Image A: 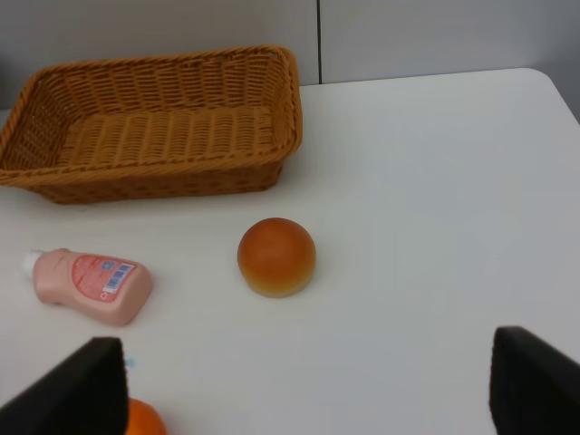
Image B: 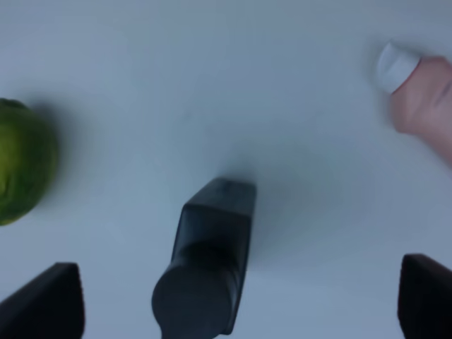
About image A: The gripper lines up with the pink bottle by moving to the left.
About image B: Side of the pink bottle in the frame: right.
